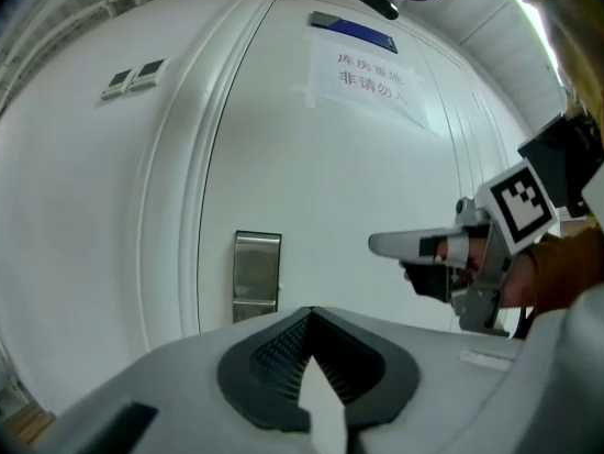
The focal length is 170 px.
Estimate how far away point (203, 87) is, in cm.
21.1
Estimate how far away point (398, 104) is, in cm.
29.3
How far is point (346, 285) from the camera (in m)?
0.258
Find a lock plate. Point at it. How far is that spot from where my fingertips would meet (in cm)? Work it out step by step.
Where the fingertips would meet: at (314, 305), depth ≈ 11.0 cm
Lock plate: at (256, 276), depth ≈ 22.9 cm
Forward = object depth − fingertip depth = 22.9 − 11.0 = 11.9 cm
Right of the fingertips ≈ -7.5 cm
Down from the fingertips ≈ 1.5 cm
Straight-line distance = √(forward² + right² + down²) = √(11.9² + (-7.5)² + 1.5²) = 14.1 cm
